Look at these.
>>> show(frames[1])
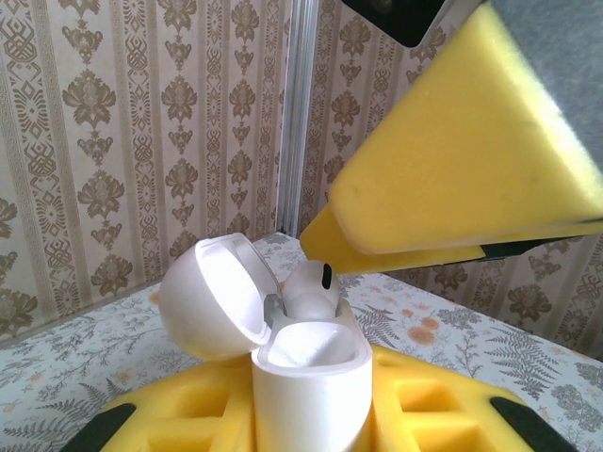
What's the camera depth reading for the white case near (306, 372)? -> 5.7 cm
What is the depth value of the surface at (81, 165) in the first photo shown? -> 50.6 cm
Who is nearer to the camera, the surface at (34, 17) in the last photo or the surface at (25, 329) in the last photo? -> the surface at (34, 17) in the last photo
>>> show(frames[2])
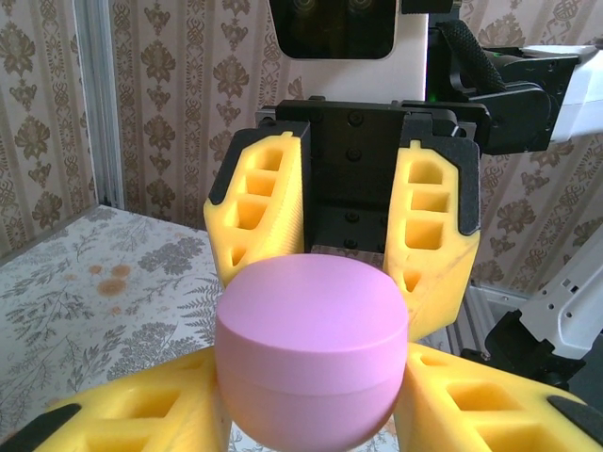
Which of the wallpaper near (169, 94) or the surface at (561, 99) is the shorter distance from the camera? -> the surface at (561, 99)
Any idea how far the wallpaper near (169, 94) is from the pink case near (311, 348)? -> 73.4 cm
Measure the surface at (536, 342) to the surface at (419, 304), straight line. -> 38.7 cm
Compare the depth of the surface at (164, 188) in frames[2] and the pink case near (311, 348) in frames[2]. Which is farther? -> the surface at (164, 188) in frames[2]
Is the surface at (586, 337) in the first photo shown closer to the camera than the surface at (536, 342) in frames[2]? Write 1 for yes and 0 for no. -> 0
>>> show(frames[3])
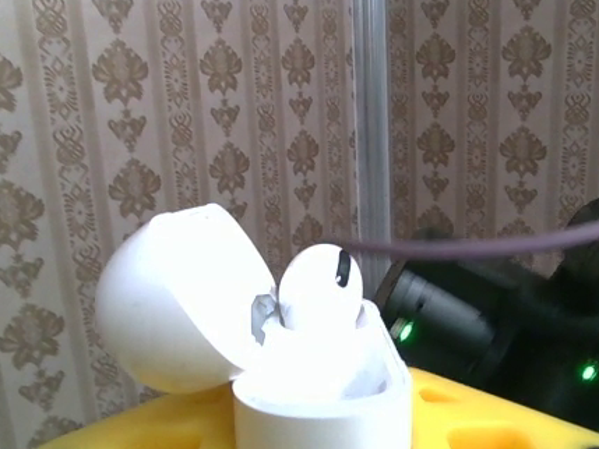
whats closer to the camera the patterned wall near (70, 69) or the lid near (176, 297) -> the lid
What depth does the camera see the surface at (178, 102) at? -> 67.3 cm
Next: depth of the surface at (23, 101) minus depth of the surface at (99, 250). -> -8.6 cm
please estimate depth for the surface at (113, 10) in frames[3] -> 59.6 cm
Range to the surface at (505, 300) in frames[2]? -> 70.1 cm
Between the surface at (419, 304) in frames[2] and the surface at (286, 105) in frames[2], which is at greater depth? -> the surface at (286, 105) in frames[2]
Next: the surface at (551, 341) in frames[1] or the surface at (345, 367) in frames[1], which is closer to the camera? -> the surface at (345, 367) in frames[1]
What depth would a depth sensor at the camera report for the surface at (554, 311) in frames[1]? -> 61.9 cm
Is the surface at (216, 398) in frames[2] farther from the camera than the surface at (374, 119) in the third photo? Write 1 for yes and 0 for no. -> 0
